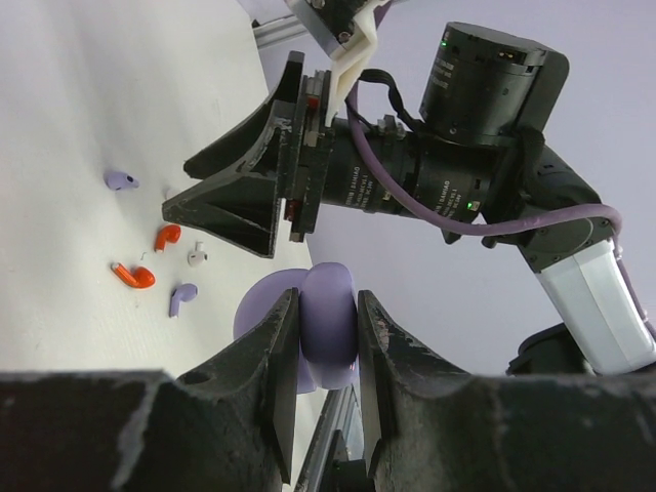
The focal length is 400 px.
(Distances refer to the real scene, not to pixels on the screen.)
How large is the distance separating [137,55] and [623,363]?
0.496m

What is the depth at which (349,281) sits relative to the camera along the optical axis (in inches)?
5.67

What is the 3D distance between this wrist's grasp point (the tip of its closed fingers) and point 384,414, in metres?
0.072

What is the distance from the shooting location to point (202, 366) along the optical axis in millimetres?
81

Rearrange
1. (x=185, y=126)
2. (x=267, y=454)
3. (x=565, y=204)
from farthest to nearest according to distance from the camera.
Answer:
(x=185, y=126)
(x=565, y=204)
(x=267, y=454)

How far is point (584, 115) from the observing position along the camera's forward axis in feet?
2.440

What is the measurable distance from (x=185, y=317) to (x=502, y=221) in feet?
0.832

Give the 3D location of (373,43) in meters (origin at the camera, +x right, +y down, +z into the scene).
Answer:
(0.019, -0.098, 0.193)

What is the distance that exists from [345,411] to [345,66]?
693 mm

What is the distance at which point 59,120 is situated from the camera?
0.804ft

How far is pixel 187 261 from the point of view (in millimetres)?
351

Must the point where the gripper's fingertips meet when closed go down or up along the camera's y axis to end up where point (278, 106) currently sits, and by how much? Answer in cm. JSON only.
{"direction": "up", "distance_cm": 9.2}

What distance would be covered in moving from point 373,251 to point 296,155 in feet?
2.091

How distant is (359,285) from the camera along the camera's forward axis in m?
0.852

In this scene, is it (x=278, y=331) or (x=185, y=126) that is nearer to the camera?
(x=278, y=331)

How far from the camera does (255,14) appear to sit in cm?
76.0

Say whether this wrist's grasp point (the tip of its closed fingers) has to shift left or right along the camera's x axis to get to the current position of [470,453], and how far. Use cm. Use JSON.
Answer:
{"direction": "right", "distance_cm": 1.7}

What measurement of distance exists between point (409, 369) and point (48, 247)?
0.730 ft

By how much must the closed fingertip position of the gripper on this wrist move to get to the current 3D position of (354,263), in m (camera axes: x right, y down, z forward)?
(0.044, 0.020, 0.697)

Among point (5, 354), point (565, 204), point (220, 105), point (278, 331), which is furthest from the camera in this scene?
point (220, 105)

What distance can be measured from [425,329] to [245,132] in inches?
26.46

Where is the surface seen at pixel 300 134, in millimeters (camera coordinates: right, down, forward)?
(-17, -56, 203)

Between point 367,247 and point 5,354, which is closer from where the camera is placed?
point 5,354

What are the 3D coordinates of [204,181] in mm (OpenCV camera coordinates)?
(-82, -40, 252)

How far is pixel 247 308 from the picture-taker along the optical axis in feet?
0.522

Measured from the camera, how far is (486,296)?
0.814 metres

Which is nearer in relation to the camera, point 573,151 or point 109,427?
point 109,427
